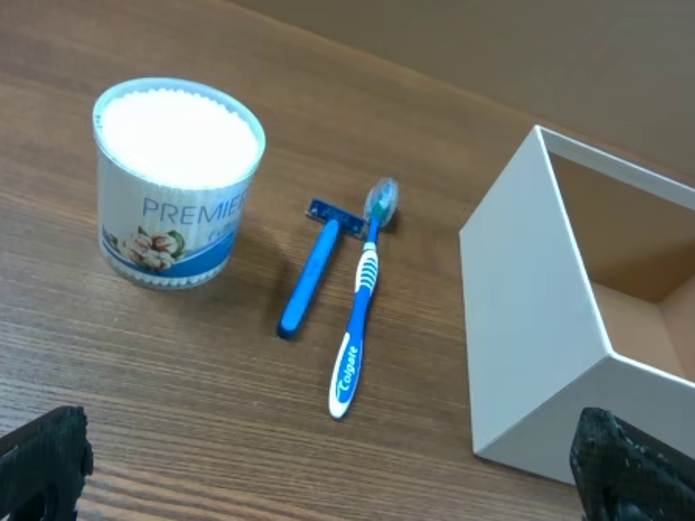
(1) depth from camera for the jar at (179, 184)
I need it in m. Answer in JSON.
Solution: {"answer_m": 0.220}
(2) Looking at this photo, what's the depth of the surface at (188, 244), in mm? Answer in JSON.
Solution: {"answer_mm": 250}
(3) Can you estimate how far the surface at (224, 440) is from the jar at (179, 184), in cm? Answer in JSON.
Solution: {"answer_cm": 11.8}
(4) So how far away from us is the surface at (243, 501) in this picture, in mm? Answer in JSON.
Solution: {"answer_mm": 215}
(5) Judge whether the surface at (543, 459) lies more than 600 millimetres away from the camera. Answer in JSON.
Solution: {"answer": false}
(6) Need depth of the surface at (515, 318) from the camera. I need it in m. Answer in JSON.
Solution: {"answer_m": 0.279}
